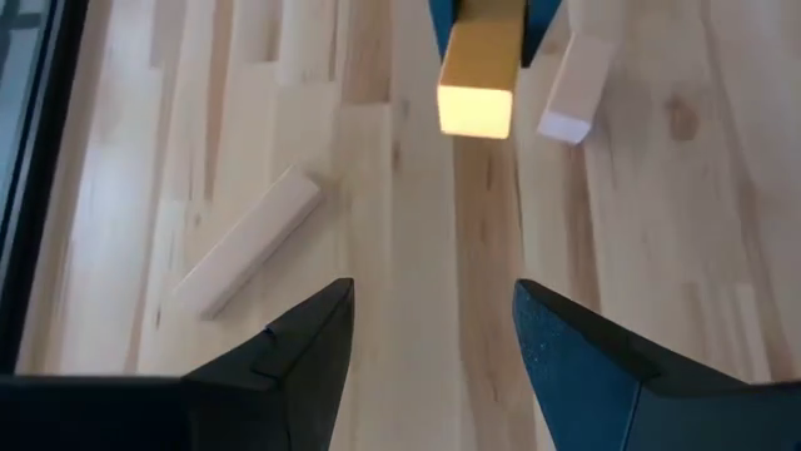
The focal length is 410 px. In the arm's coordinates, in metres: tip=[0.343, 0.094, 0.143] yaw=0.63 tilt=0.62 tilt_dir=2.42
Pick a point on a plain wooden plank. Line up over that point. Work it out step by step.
Plain wooden plank: pixel (244, 242)
Where the gripper would land: (457, 321)
Offset right in the picture ≈ -0.142 m
Offset up in the picture ≈ 0.053 m
Picture right, in the arm's axes = (cos(yaw), sin(yaw)) = (cos(0.63), sin(0.63)) = (0.808, 0.589)
Picture up, in the arm's axes = (-sin(yaw), cos(yaw)) = (-0.589, 0.808)
Move = offset right · picture right + offset up · picture up = -0.142 · (0.808, 0.589) + 0.053 · (-0.589, 0.808) = (-0.146, -0.041) m
Goal = tip + move = (0.343, 0.094) + (-0.146, -0.041) = (0.197, 0.053) m
Distance to move = √((-0.146)² + (-0.041)²) = 0.152 m
Lined up already (within 0.02 m)? 0.152 ≥ 0.02, so no
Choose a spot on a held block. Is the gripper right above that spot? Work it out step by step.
Held block: pixel (477, 78)
Where the gripper would land: (457, 321)
Offset right in the picture ≈ 0.014 m
Offset up in the picture ≈ 0.087 m
Picture right, in the arm's axes = (cos(yaw), sin(yaw)) = (cos(0.63), sin(0.63)) = (0.808, 0.589)
Picture up, in the arm's axes = (-sin(yaw), cos(yaw)) = (-0.589, 0.808)
Move = offset right · picture right + offset up · picture up = 0.014 · (0.808, 0.589) + 0.087 · (-0.589, 0.808) = (-0.040, 0.079) m
Goal = tip + move = (0.343, 0.094) + (-0.040, 0.079) = (0.303, 0.173) m
Distance to move = √((-0.040)² + 0.079²) = 0.089 m
Lined up (within 0.02 m)? 0.089 ≥ 0.02, so no
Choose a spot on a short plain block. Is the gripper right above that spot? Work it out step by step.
Short plain block: pixel (576, 85)
Where the gripper would land: (457, 321)
Offset right in the picture ≈ 0.079 m
Offset up in the picture ≈ 0.143 m
Picture right, in the arm's axes = (cos(yaw), sin(yaw)) = (cos(0.63), sin(0.63)) = (0.808, 0.589)
Picture up, in the arm's axes = (-sin(yaw), cos(yaw)) = (-0.589, 0.808)
Move = offset right · picture right + offset up · picture up = 0.079 · (0.808, 0.589) + 0.143 · (-0.589, 0.808) = (-0.020, 0.162) m
Goal = tip + move = (0.343, 0.094) + (-0.020, 0.162) = (0.323, 0.256) m
Distance to move = √((-0.020)² + 0.162²) = 0.163 m
Lined up (within 0.02 m)? 0.163 ≥ 0.02, so no
